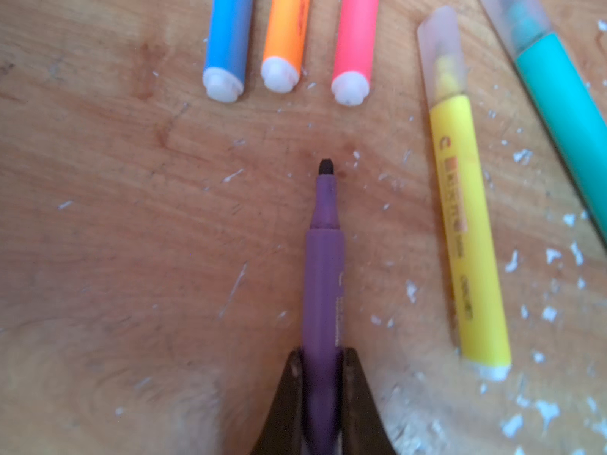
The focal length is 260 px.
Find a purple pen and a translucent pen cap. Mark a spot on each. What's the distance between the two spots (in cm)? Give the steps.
Purple pen: at (324, 236), depth ≈ 8.9 cm
Translucent pen cap: at (438, 35), depth ≈ 10.8 cm
Offset in the image plane ≈ 9.2 cm
Depth offset = 10.8 - 8.9 = 1.9 cm
Total distance = √(offset in the image plane² + depth offset²) = √(9.2² + 1.9²) = 9.4 cm
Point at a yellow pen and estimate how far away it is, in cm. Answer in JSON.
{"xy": [476, 288], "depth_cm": 9.4}
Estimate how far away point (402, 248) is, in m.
0.106
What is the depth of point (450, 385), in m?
0.101
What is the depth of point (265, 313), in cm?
10.1
